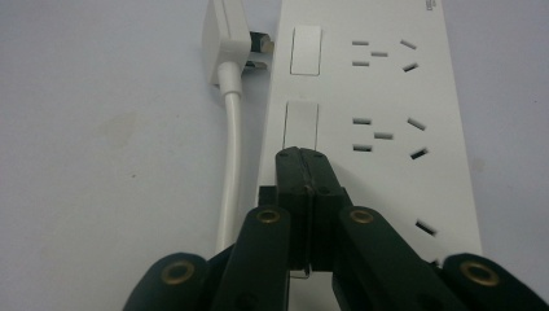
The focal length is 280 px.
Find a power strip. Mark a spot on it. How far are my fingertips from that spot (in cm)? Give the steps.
Where the fingertips would meet: at (296, 171), depth ~ 11.2 cm
Power strip: at (363, 106), depth ~ 12.5 cm
Forward = object depth - fingertip depth = 12.5 - 11.2 = 1.3 cm
Right of the fingertips ~ 3.1 cm
Down from the fingertips ~ -2.8 cm
Total distance = sqrt(forward**2 + right**2 + down**2) = sqrt(1.3**2 + 3.1**2 + (-2.8)**2) = 4.4 cm
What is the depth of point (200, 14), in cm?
18.4
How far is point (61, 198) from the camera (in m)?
0.142
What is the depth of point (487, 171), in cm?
13.6
